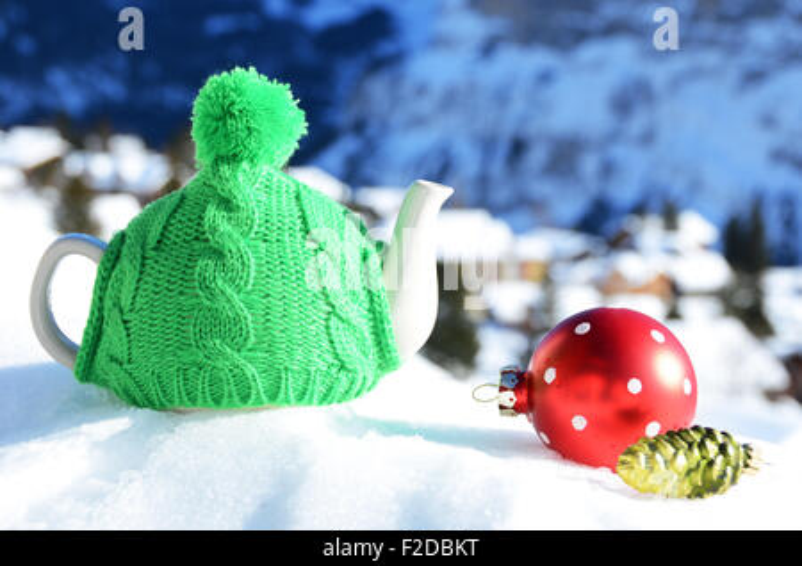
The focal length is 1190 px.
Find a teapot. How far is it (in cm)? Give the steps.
Position in the image: (248, 274)
Opposite edges: (34, 321), (433, 235)
Apparent span = sqrt((433 - 34)^2 + (321 - 235)^2) = 408 px
Actual span ≈ 20.3 cm
Distance = focal length * actual span / apparent span = 1190 * 20.3 / 408 = 59.2 cm
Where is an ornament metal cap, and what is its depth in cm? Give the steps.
Position in the image: (512, 392)
Opposite edges: (512, 365), (512, 415)
Apparent span = 415 - 365 = 50 px
Actual span ≈ 2.6 cm
Distance = focal length * actual span / apparent span = 1190 * 2.6 / 50 = 61.9 cm
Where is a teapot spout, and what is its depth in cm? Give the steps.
Position in the image: (414, 266)
Opposite edges: (405, 358), (423, 180)
Apparent span = sqrt((423 - 405)^2 + (358 - 180)^2) = 179 px
Actual span ≈ 9.3 cm
Distance = focal length * actual span / apparent span = 1190 * 9.3 / 179 = 61.8 cm
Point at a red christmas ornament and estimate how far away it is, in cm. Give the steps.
Position in the image: (603, 385)
Opposite edges: (499, 404), (692, 369)
Apparent span = sqrt((692 - 499)^2 + (404 - 369)^2) = 196 px
Actual span ≈ 9.5 cm
Distance = focal length * actual span / apparent span = 1190 * 9.5 / 196 = 57.7 cm
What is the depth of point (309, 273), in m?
0.585
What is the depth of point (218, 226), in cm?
58.1
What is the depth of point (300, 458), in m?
0.548
